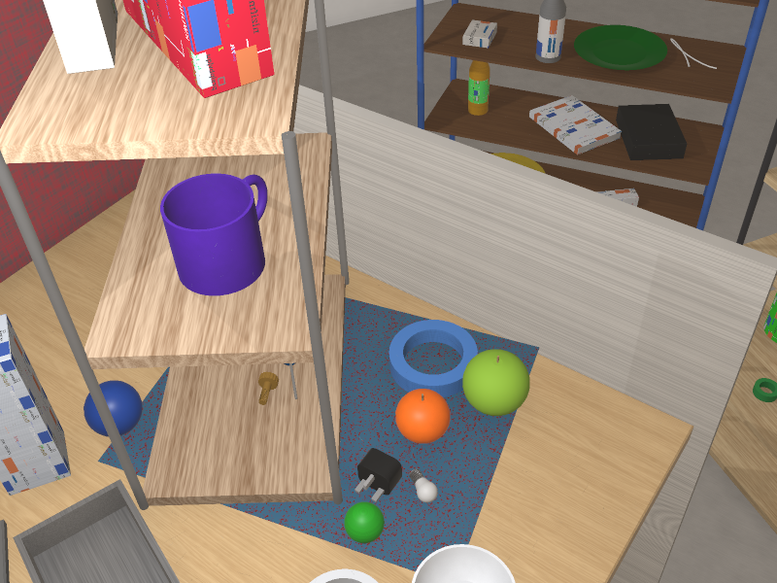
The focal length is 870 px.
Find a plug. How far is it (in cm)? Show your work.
Position in the image: (378, 473)
Endpoints: (357, 465), (395, 485)
Size in pixels = sqrt((395 - 357)^2 + (485 - 465)^2) = 43 px
Real size: about 4.7 cm
Depth = focal length * real size / size in pixels = 870 * 4.7 / 43 = 95.1 cm
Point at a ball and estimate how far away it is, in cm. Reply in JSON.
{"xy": [119, 407], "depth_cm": 99.9}
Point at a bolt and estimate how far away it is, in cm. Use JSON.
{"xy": [267, 385], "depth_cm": 104.6}
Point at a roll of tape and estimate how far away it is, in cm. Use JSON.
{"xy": [425, 335], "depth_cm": 112.2}
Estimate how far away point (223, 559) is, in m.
0.92
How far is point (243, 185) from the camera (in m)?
0.84
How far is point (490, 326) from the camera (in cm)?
139.3
